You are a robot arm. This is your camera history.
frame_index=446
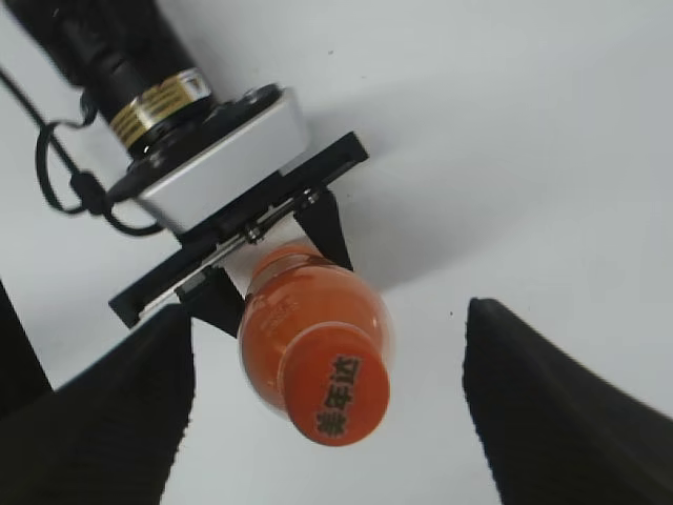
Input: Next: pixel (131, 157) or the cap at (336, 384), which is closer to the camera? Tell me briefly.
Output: the cap at (336, 384)
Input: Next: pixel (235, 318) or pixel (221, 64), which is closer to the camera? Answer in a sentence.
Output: It's pixel (235, 318).
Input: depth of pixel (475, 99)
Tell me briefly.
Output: Roughly 38.3cm.
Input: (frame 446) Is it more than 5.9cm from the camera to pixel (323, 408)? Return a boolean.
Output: true
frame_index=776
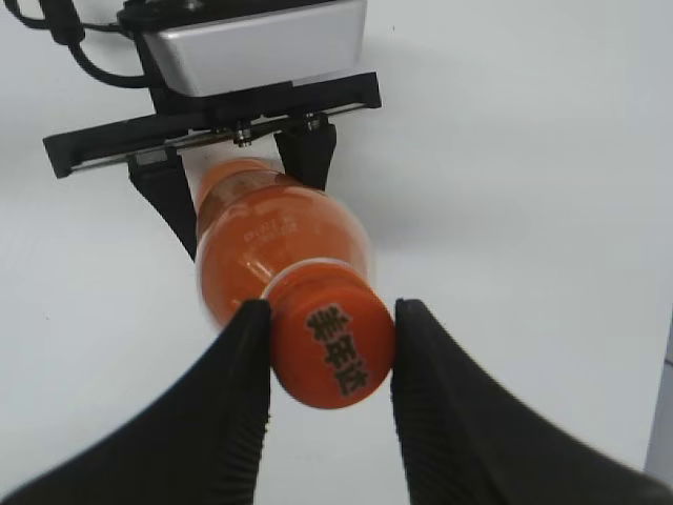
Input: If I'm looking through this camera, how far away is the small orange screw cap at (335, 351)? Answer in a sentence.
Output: The depth is 10.5cm.
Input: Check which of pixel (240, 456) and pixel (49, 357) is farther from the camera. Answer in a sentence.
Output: I'd go with pixel (49, 357).
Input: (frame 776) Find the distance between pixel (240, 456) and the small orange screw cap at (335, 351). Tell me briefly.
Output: ~2.8cm
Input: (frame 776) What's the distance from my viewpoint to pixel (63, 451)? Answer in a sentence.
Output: Pixel (63, 451) sits about 33.8cm away.
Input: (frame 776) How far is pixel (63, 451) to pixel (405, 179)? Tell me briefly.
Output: Roughly 28.9cm.
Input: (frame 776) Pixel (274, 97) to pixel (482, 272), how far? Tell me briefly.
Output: Close to 22.8cm.
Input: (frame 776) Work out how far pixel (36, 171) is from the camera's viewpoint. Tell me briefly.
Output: Depth: 30.6cm.
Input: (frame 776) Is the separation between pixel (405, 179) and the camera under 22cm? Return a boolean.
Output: false
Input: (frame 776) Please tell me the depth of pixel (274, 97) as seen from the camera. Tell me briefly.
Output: 23.4cm or so.
